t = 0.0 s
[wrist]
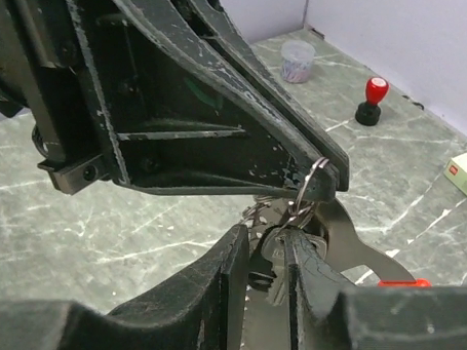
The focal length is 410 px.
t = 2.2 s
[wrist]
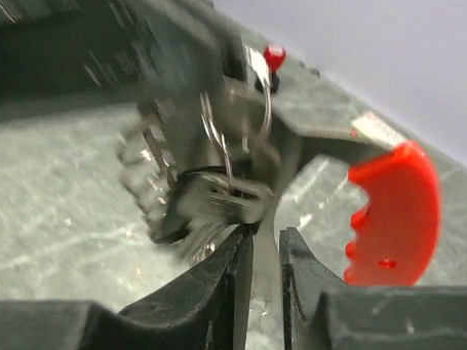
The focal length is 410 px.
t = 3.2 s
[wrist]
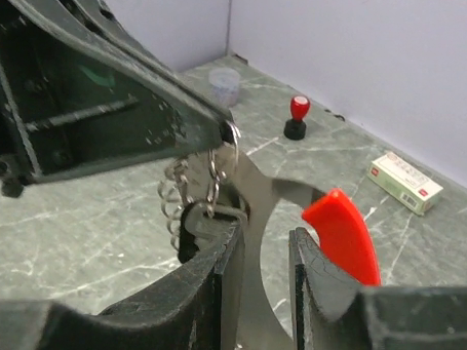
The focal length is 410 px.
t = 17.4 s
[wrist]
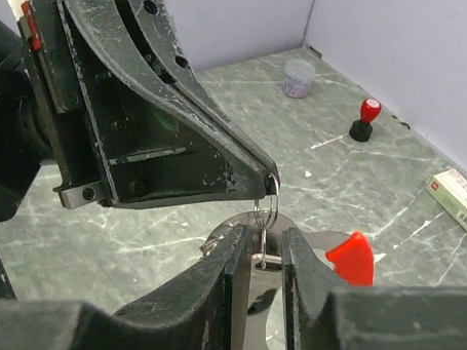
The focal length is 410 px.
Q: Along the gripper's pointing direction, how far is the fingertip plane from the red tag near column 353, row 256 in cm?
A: 1.4 centimetres
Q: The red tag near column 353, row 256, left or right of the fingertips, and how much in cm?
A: right: 3.7 centimetres
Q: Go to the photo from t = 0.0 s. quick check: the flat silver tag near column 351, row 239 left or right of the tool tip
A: right
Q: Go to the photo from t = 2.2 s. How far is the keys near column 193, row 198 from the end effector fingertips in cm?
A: 4.9 centimetres
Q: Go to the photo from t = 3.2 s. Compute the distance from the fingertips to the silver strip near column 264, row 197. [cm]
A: 2.0 centimetres
